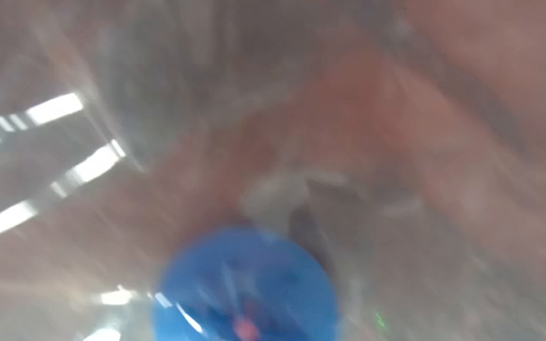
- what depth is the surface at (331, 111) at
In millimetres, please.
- 106 mm
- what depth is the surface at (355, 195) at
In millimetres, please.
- 110 mm
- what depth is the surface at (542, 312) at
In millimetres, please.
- 115 mm
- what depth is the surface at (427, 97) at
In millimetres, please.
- 106 mm
